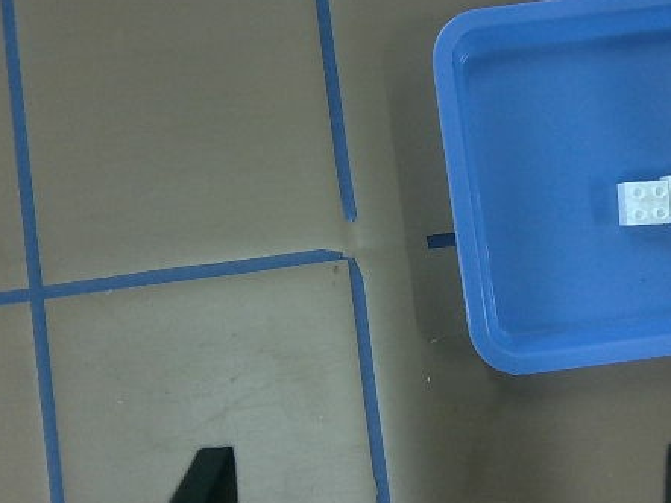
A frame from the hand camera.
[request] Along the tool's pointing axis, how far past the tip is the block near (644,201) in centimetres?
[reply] 36.0 cm
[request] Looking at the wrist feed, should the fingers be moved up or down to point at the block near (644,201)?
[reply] up
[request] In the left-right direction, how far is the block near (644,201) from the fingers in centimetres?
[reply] 16.7 cm right
